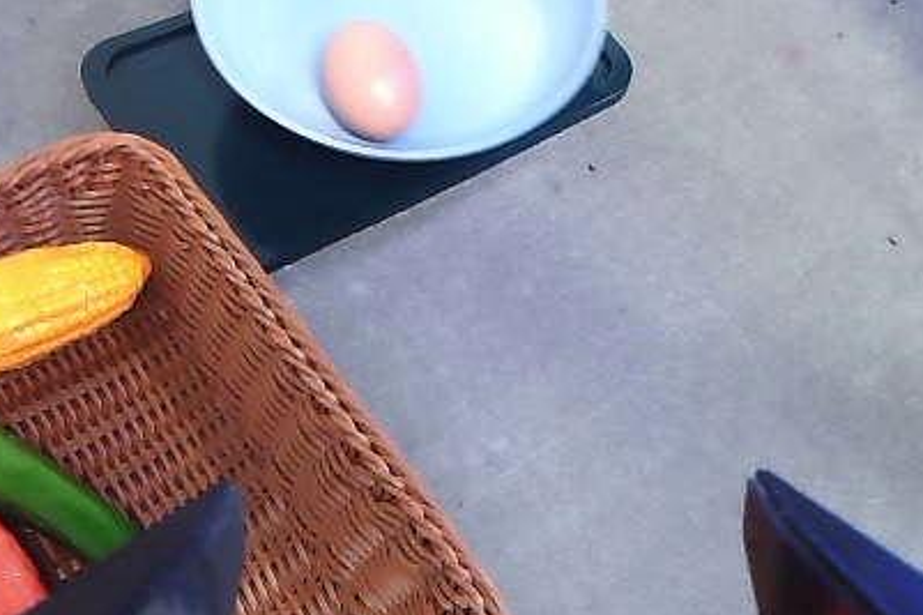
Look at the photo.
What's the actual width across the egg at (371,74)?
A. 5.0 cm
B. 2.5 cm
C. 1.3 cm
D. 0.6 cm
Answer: A.
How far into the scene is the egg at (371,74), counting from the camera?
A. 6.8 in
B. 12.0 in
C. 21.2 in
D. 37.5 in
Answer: C.
